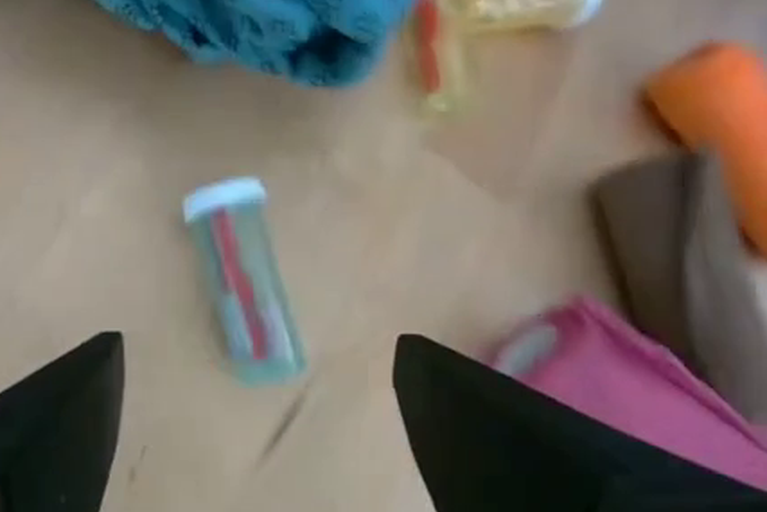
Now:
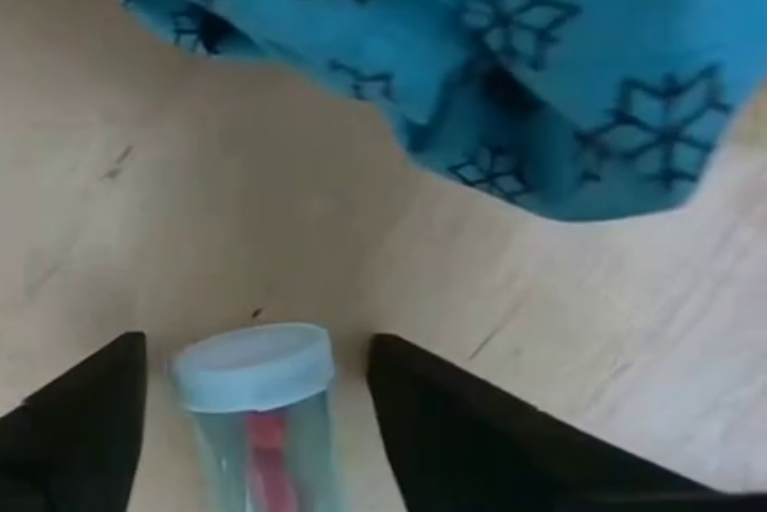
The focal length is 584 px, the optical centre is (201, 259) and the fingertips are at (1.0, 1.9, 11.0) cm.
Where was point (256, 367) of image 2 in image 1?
[223, 186]
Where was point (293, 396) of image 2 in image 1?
[243, 199]
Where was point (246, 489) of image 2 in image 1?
[222, 271]
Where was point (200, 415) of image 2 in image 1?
[192, 226]
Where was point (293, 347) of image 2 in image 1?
[240, 179]
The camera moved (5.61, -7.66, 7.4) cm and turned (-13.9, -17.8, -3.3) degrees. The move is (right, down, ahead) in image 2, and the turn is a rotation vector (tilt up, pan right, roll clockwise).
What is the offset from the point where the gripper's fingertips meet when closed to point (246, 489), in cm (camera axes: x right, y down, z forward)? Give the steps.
In image 1: (222, 271)
Lens distortion: small
With the camera's turn undone = (222, 271) rotated by (13.9, 17.8, 3.3) degrees = (419, 129)
Shift in y = 129 - 489 = -360 px
Pixels from centre = 129 - 259 = -130 px
Depth = (focal length * move down - pixels from centre * move ahead) / shift = (584 * (-7.66) - (-130) * 7.4) / (-360) = (-4473.44 - (-962)) / (-360) = -3511.44 / (-360) = 9.8 cm
Right of the camera = (x - centre x) * depth / focal length = (246 - 201) * 9.8 / 584 = 0.8 cm
Down from the camera = (y - centre y) * depth / focal length = (489 - 259) * 9.8 / 584 = 3.9 cm
Offset = (right, down, depth) - fingertips = (0.8, 3.9, 9.8) - (1.0, 1.9, 11.0) = (-0.2, 2.0, -1.2) cm
Between the fingers? maybe
